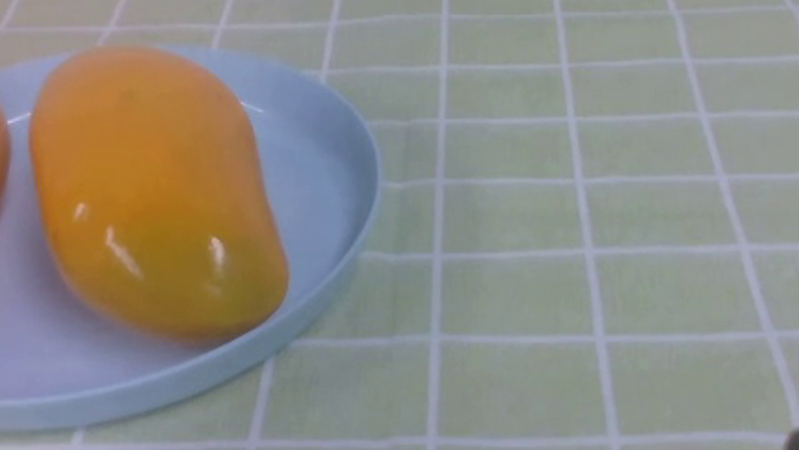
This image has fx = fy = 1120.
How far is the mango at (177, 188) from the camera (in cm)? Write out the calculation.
Physical span ≈ 6.7 cm
Edges: (44, 223), (260, 167)
Span in pixels = √((260 - 44)² + (223 - 167)²) = 223 px
Distance = focal length · physical span / span in pixels = 1120 · 6.7 / 223 = 33.7 cm
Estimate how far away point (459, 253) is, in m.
0.382
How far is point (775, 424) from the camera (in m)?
0.315
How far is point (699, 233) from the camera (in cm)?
38.5
